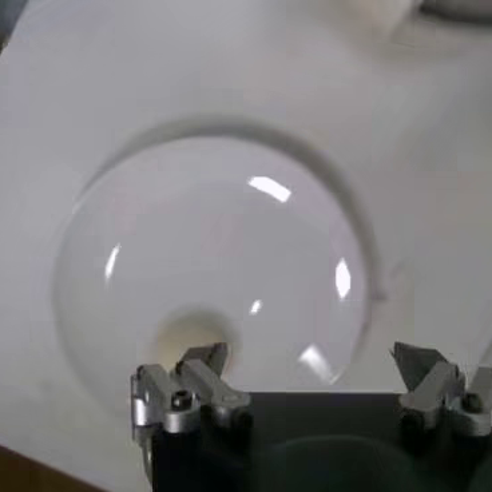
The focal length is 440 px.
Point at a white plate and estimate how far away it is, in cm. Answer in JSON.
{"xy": [210, 250], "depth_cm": 44.6}
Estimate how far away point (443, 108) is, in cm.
46.1
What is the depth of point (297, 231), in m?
0.45
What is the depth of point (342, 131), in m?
0.45
